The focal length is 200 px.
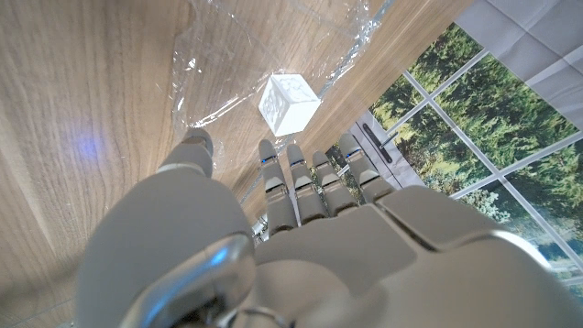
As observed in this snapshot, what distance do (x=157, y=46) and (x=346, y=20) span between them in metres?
0.22

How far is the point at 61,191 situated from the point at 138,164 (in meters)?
0.08

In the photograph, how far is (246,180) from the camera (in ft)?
1.61

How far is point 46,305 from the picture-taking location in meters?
0.41

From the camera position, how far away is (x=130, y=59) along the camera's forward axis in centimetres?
16.0

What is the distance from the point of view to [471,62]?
432 mm

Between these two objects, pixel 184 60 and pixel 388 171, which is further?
pixel 388 171

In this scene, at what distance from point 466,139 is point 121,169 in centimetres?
61.9

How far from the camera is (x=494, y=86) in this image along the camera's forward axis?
0.41m

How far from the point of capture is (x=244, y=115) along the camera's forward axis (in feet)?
0.97

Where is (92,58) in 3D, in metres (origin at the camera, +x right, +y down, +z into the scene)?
(-0.144, -0.070, 0.145)

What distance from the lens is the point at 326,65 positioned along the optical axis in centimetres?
31.3

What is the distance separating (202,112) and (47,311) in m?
0.61

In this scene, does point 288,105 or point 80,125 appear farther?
point 288,105

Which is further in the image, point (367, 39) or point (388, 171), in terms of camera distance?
point (388, 171)

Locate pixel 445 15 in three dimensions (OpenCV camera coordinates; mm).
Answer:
(293, -260, 403)

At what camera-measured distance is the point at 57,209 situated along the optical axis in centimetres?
23.3

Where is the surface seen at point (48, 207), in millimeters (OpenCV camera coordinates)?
(-278, 46, 224)

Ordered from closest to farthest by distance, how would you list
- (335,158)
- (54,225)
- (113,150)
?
(113,150) → (54,225) → (335,158)

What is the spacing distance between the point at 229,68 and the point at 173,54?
57mm

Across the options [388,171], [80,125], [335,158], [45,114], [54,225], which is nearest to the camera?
[45,114]

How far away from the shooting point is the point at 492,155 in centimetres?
42.4

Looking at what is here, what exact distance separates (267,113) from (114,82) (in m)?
0.16
